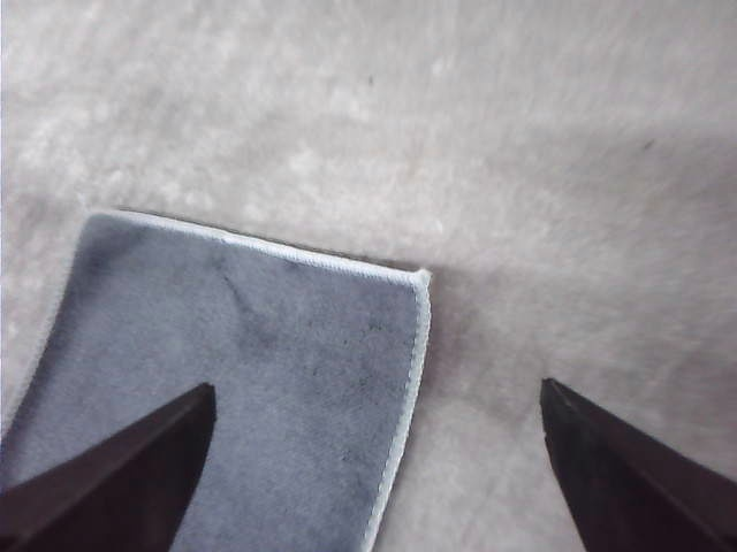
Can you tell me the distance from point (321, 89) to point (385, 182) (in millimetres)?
80

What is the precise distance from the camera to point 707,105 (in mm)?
208

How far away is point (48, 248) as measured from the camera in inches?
13.60

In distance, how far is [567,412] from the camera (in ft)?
0.356

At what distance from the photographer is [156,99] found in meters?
0.355

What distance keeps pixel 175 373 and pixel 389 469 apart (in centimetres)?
12.7

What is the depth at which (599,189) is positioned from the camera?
0.701 feet

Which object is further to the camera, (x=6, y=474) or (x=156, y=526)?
(x=6, y=474)

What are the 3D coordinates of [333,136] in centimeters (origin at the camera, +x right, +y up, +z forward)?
(-2.4, 7.5, 28.1)

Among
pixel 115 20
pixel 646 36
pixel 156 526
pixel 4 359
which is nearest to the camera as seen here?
pixel 156 526

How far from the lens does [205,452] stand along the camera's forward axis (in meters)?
0.117

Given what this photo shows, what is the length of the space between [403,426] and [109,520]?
5.61 inches

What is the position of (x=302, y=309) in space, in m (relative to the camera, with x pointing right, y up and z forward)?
(-0.037, -0.017, 0.251)

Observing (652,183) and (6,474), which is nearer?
(652,183)

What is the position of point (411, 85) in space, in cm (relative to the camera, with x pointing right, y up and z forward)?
(1.7, 9.8, 27.1)

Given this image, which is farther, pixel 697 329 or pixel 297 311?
pixel 297 311

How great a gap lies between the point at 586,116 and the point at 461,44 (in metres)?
0.080

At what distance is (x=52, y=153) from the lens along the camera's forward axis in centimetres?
38.3

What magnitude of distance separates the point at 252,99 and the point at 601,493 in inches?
11.39

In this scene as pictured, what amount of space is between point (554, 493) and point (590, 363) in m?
0.048

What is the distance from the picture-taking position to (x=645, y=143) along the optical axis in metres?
0.213

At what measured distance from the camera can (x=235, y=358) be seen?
0.256 m

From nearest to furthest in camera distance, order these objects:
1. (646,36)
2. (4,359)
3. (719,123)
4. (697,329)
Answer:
(697,329) → (719,123) → (646,36) → (4,359)
